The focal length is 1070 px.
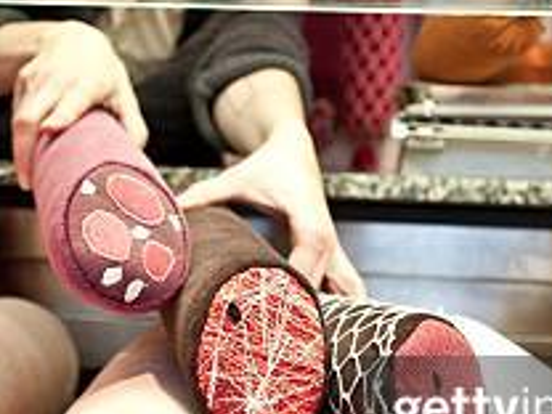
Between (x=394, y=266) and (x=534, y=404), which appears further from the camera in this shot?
(x=394, y=266)

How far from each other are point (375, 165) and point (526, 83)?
0.72m

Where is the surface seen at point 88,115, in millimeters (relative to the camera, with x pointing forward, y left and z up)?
(887, 155, 75)

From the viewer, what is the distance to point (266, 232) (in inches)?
41.5

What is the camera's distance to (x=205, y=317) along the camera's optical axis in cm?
65

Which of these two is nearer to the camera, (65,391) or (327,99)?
(65,391)

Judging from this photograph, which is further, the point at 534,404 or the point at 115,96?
the point at 115,96

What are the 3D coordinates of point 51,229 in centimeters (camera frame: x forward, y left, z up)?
(70, 15, -1)

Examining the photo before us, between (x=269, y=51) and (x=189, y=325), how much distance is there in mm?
758

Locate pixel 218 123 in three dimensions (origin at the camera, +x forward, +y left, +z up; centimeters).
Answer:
(136, 7, 10)

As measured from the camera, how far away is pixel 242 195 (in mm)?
1023

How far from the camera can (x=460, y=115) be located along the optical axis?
134 centimetres

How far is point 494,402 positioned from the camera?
62cm

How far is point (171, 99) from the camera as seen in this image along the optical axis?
5.04 feet

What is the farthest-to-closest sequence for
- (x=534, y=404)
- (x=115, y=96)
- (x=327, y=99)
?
(x=327, y=99) → (x=115, y=96) → (x=534, y=404)

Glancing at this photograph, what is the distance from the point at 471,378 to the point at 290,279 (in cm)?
13

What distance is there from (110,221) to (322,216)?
1.21 feet

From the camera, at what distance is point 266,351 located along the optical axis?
0.65 meters

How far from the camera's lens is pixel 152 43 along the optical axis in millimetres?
1535

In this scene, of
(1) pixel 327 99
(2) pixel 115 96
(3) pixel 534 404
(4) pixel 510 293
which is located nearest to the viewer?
(3) pixel 534 404

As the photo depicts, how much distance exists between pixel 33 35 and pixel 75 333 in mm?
356

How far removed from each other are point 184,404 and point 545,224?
689 millimetres

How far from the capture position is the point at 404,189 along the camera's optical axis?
1.26 metres
